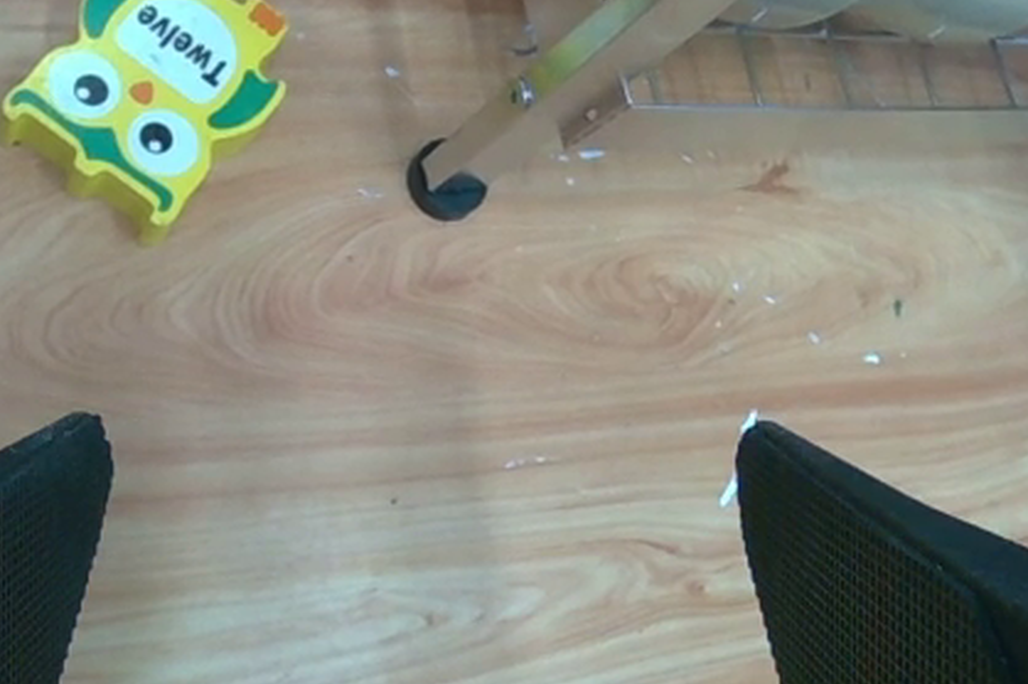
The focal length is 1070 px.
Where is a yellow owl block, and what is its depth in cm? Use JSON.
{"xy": [146, 97], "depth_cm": 26.1}
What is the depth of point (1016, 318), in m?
0.40
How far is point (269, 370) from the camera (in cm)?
27.7
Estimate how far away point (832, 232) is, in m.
0.37
